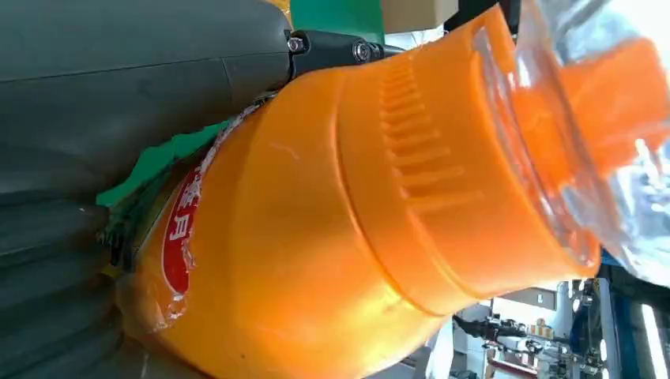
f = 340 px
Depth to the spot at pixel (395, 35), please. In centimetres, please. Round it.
79 centimetres.
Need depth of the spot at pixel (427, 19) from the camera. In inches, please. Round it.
27 inches.
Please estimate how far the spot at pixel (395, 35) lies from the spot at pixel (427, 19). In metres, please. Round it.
0.10 metres.
